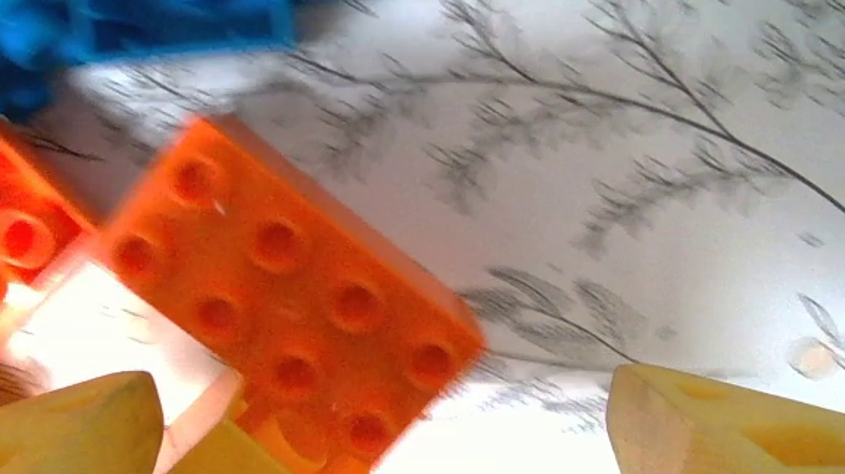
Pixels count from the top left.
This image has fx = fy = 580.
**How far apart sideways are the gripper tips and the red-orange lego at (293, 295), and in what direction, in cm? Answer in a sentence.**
In the left-right direction, the red-orange lego at (293, 295) is displaced from the claw by 1.5 cm to the left.

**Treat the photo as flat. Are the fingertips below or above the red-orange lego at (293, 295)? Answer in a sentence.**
The fingertips appear below the red-orange lego at (293, 295) in the photo.

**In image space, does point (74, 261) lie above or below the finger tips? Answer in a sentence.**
Point (74, 261) appears above the finger tips in the shot.

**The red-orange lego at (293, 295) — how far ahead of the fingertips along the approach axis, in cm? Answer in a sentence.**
Along the tool axis, the red-orange lego at (293, 295) sits beyond the tool tip by 0.8 cm.

